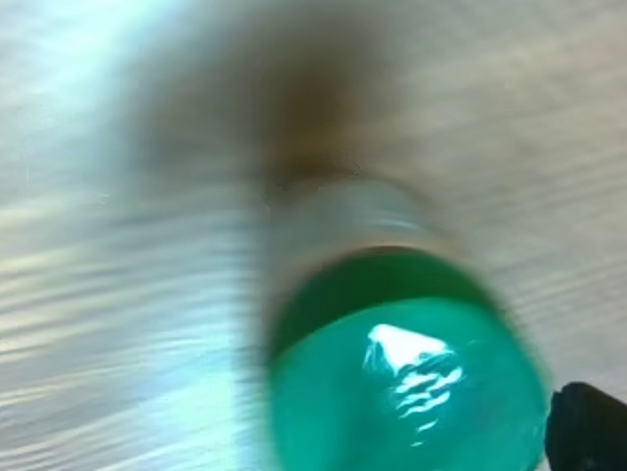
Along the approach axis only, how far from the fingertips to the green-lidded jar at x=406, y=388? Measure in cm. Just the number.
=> 2.7
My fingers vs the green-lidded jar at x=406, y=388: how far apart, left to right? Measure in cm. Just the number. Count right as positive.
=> 3.1
